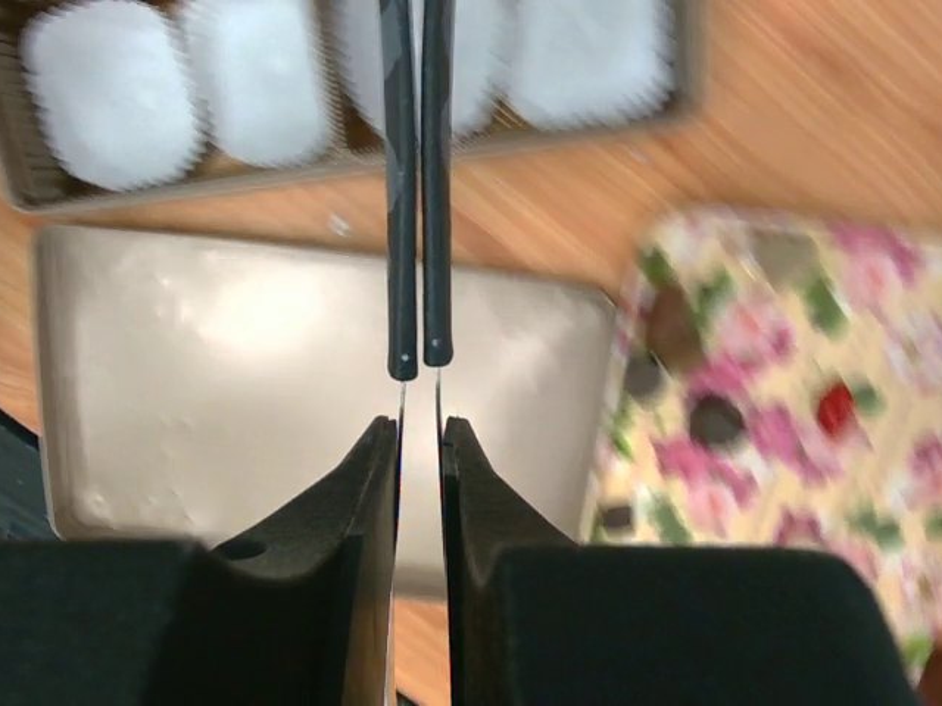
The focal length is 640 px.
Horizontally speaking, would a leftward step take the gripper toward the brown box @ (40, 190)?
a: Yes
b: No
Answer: a
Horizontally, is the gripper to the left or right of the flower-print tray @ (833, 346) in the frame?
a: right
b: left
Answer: b
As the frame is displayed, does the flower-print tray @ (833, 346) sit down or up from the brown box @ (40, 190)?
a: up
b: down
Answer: b
